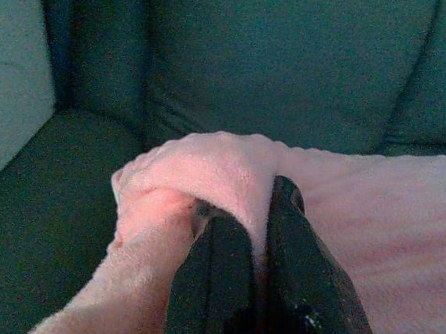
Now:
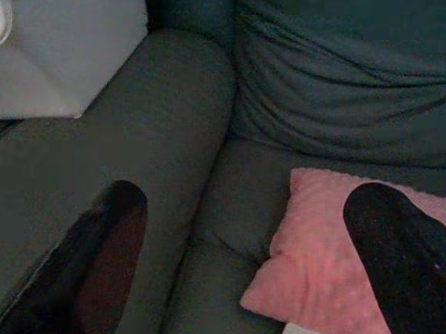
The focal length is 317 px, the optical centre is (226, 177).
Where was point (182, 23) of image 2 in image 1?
[94, 107]
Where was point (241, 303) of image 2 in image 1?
out of view
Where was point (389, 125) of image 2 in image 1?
hidden
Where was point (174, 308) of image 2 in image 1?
out of view
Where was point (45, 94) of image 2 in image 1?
out of view
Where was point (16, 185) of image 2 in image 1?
out of view
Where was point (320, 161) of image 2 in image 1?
hidden
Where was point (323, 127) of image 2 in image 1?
hidden
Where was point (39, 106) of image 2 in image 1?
out of view
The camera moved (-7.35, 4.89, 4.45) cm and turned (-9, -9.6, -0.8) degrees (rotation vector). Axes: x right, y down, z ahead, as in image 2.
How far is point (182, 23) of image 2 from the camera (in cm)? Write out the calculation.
Match in image 1: (94, 107)
Lens distortion: small
Corrected for the turn = (94, 107) rotated by (9, 9.6, 0.8) degrees = (149, 56)
Disparity in x = 149 - 182 = -33 px
Pixels from centre = 149 - 226 = -77 px
Depth = (focal length * move right - pixels from centre * move ahead) / disparity = (317 * (-7.35) - (-77) * 4.45) / (-33) = (-2329.95 - (-342.65)) / (-33) = -1987.3 / (-33) = 60.2 cm
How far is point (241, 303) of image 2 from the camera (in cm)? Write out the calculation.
Match in image 1: out of view, so can't triangulate
Depth ≈ 34.3 cm
